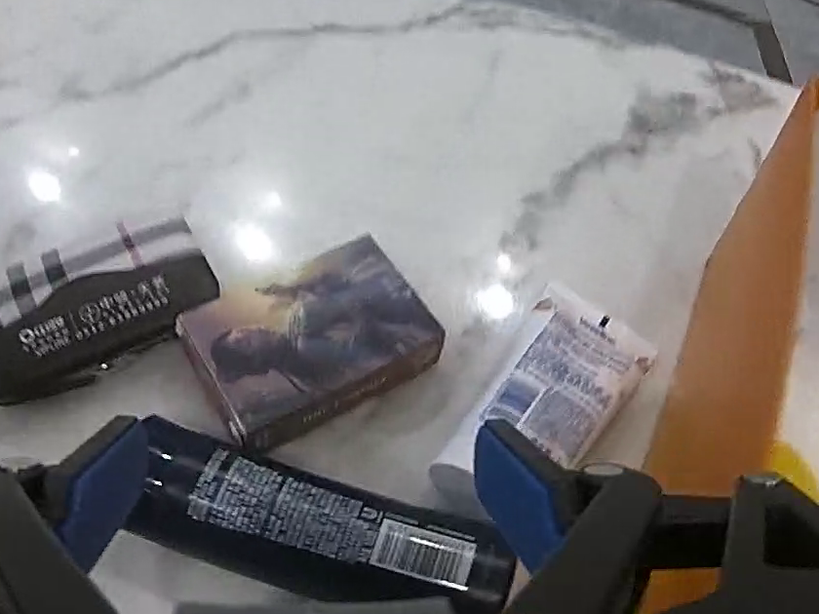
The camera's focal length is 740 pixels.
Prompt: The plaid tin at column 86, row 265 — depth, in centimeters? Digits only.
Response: 29.2

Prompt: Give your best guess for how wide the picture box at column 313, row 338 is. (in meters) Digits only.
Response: 0.054

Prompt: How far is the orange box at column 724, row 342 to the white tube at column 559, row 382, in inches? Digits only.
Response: 2.6

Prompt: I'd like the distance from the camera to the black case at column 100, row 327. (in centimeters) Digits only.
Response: 27.5

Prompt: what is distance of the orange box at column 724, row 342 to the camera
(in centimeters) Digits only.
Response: 23.2

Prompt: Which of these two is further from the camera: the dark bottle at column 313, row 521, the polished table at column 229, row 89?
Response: polished table

